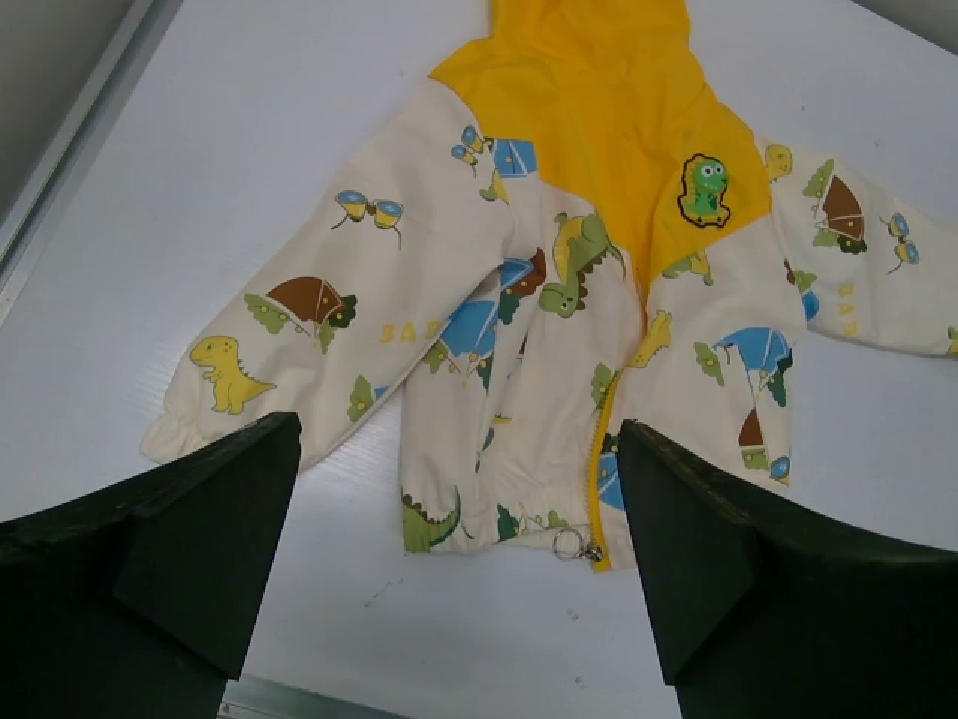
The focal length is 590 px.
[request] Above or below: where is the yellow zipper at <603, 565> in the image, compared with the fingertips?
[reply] In the image, the yellow zipper at <603, 565> is below the fingertips.
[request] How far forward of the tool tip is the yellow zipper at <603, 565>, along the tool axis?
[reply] Around 6.3cm forward.
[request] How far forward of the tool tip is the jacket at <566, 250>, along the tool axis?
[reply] Around 24.2cm forward.
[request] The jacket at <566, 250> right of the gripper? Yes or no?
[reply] yes
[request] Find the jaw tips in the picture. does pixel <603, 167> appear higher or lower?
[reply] Pixel <603, 167> is higher in the picture.
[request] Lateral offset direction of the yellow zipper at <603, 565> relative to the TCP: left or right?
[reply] Right, no doubt.
